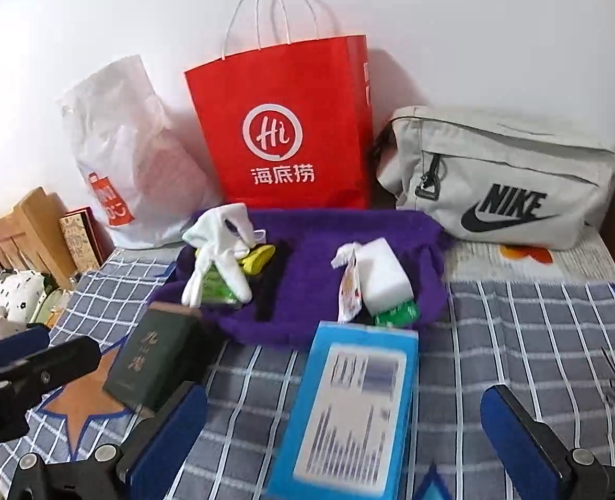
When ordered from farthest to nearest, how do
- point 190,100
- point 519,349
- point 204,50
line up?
point 190,100 > point 204,50 > point 519,349

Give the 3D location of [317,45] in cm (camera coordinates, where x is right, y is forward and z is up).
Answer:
(0.5, 32.9, 24.6)

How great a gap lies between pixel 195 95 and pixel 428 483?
52.8 centimetres

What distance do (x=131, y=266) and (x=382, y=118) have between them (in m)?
0.488

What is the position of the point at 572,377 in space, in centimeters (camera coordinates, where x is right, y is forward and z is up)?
(26.8, 22.5, -12.2)

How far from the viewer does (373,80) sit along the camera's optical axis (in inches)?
17.50

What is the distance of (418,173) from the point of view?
41.3cm

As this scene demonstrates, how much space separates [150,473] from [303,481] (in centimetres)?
15.4

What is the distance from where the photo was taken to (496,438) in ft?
0.263

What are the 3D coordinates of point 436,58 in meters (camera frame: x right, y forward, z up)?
(0.181, 0.395, 0.297)

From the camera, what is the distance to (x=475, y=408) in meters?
0.234

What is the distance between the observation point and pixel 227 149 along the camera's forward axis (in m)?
0.452

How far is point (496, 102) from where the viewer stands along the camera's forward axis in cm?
40.4

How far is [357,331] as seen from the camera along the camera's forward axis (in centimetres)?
26.3

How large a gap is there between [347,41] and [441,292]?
1.010 feet

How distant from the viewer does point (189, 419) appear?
0.091 m

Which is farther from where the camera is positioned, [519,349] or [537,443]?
[519,349]

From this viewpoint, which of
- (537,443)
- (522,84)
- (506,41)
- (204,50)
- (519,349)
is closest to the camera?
(537,443)

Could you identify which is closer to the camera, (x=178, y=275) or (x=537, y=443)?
(x=537, y=443)

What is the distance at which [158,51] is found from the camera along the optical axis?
471 mm

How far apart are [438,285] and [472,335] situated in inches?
2.56

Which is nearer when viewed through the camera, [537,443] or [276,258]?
[537,443]

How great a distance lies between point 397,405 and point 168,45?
642mm
